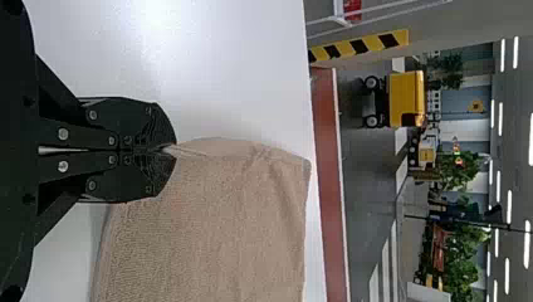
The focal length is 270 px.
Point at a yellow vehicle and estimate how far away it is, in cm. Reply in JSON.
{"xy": [399, 91], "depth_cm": 358.2}
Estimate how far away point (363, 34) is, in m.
1.79
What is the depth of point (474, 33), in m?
1.64
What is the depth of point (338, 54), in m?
1.95
